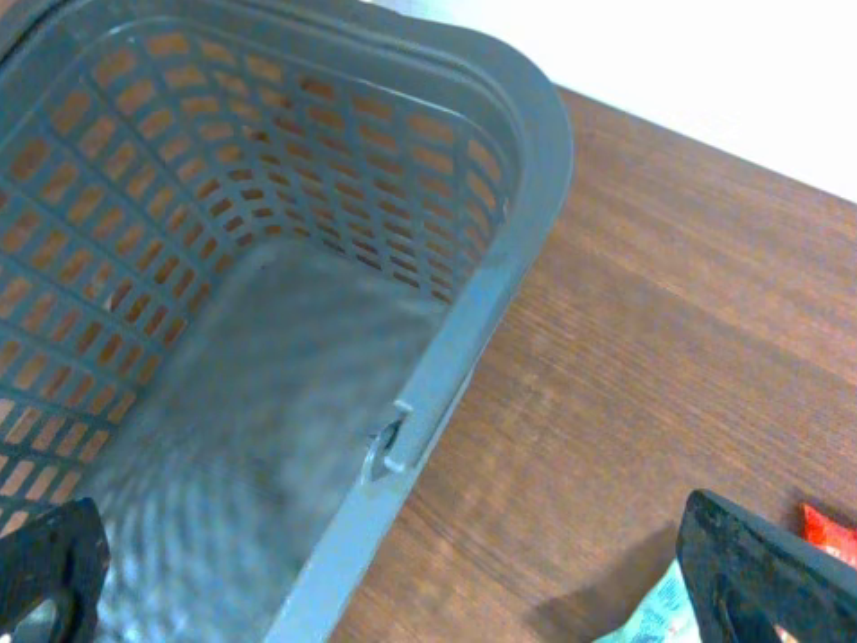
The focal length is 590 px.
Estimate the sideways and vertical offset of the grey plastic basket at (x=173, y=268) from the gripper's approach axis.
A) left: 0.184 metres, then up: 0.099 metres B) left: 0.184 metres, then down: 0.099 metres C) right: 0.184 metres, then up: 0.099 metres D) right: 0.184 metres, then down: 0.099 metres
B
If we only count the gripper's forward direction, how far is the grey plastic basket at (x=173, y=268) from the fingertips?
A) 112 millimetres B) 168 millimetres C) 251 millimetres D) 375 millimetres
D
